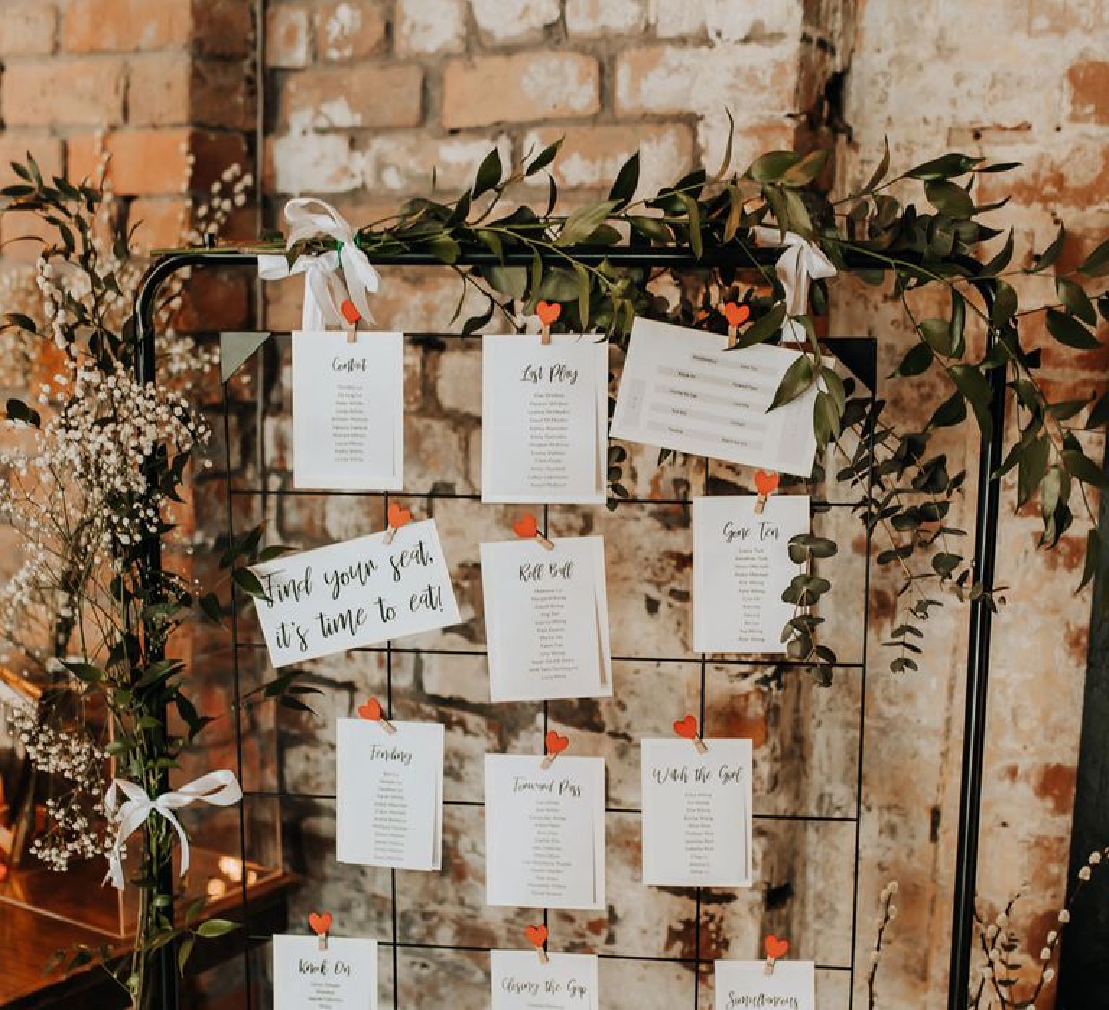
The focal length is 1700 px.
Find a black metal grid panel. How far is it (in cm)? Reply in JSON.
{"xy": [545, 709], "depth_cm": 157.1}
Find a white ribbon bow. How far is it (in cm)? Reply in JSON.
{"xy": [163, 805], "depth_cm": 156.3}
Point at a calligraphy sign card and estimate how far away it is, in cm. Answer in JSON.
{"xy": [354, 595], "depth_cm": 156.1}
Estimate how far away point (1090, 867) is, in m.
1.689
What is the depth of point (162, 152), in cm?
176.6
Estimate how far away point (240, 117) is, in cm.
180.5
